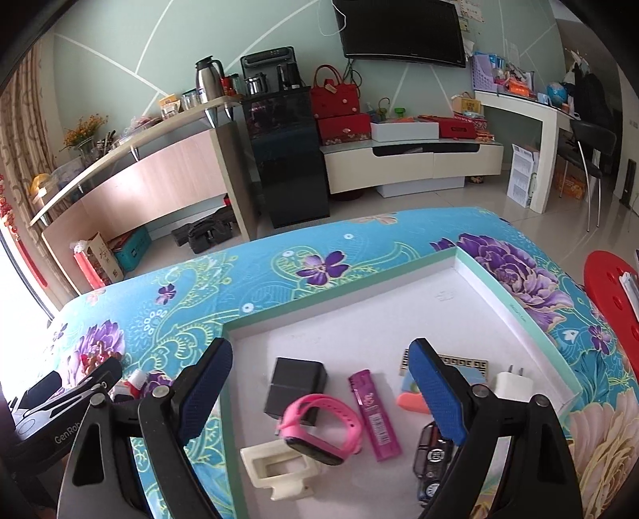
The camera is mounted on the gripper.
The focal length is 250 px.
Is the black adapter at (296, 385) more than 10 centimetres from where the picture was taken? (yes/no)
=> Yes.
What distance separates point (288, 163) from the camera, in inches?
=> 43.4 inches.
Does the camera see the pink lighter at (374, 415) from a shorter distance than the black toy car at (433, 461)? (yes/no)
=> No.
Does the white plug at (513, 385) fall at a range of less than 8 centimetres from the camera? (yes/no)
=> No.
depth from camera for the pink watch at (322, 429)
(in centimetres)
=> 17.2 centimetres.
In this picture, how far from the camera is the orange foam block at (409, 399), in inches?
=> 6.3 inches.
